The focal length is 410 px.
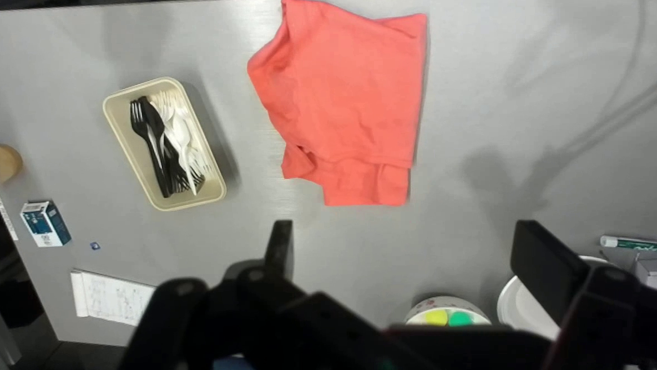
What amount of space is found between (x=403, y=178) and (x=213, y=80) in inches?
13.63

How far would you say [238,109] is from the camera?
672 mm

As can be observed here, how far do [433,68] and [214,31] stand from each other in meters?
0.34

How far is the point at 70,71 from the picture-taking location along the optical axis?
2.244ft

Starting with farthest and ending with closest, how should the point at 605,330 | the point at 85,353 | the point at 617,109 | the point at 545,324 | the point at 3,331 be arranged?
the point at 85,353 > the point at 3,331 > the point at 545,324 > the point at 617,109 > the point at 605,330

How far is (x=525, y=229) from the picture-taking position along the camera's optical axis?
0.493 feet

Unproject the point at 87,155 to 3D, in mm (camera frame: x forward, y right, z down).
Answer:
(754, -449, -55)

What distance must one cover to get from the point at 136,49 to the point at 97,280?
21.03 inches

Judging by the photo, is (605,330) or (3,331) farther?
(3,331)

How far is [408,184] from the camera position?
68.8 centimetres

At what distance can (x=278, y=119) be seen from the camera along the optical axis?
24.80 inches

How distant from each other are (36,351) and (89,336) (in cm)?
51.3

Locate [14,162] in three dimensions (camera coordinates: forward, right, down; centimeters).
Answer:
(76.7, -59.9, -4.3)

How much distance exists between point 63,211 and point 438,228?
2.424 feet

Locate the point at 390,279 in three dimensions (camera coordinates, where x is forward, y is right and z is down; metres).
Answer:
(0.786, 0.120, 0.181)

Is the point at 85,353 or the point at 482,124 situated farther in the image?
the point at 85,353

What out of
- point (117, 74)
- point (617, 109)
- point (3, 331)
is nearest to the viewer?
point (617, 109)

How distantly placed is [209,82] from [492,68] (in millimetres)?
434

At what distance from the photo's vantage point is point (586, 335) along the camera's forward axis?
86 millimetres

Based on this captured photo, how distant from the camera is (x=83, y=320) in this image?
96.3 cm

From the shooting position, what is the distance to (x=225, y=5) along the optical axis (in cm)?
60.0

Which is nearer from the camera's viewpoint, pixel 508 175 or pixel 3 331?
pixel 508 175

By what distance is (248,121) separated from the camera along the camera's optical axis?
2.228 feet
